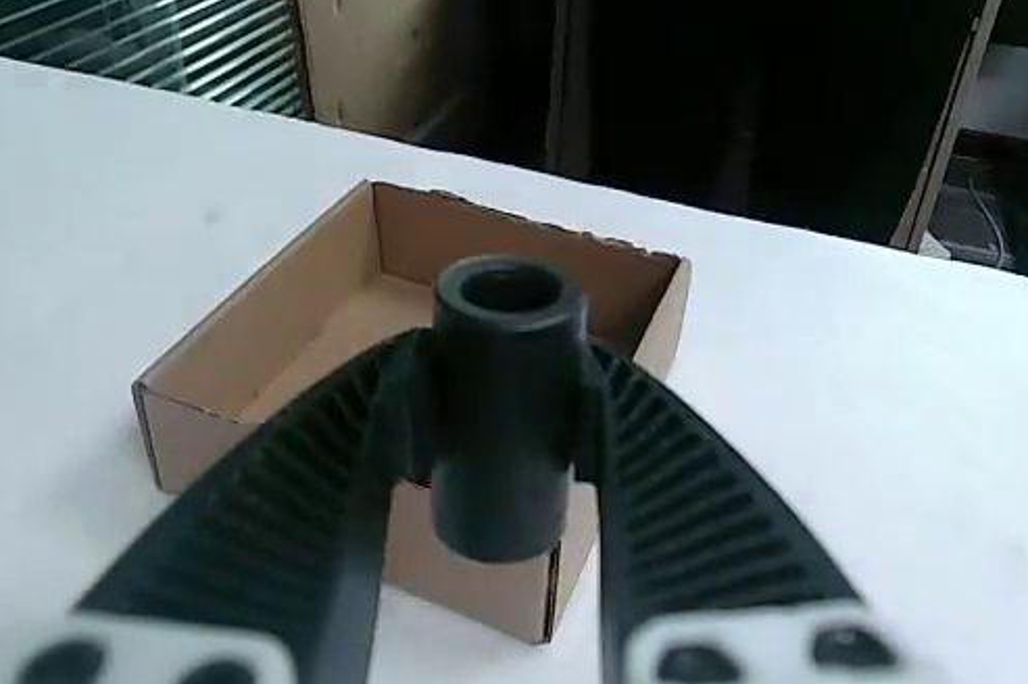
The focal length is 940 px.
[request] what depth is the black cylindrical sleeve located at column 509, row 399 at
Measure in mm.
[reply] 121 millimeters.
[request] How wide does the hand have to open to take the black cylindrical sleeve located at column 509, row 399? Measure in mm.
[reply] 20 millimeters.
[request] In the real world, how long is the black cylindrical sleeve located at column 509, row 399? Measure in mm.
[reply] 43 millimeters.
